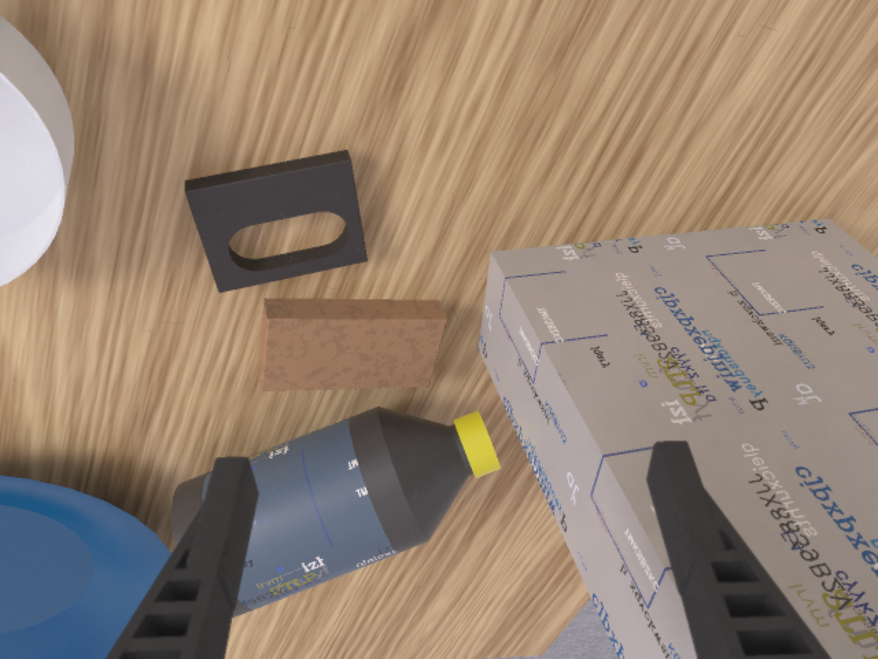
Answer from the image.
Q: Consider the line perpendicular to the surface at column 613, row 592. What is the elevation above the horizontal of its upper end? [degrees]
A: 0
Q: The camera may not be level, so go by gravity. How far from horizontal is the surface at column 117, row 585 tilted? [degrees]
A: 23
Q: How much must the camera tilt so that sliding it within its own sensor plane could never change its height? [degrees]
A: 43
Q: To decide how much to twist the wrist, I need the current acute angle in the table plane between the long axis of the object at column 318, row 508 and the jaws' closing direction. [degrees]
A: 13
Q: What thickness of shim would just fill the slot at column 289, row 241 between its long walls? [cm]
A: 2
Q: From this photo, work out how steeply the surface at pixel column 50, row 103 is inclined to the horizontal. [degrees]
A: 90
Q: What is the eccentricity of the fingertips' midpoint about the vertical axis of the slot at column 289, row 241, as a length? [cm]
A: 6
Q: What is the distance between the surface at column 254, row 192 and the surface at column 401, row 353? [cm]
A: 10
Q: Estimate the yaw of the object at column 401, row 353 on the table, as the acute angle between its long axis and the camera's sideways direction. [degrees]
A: 12
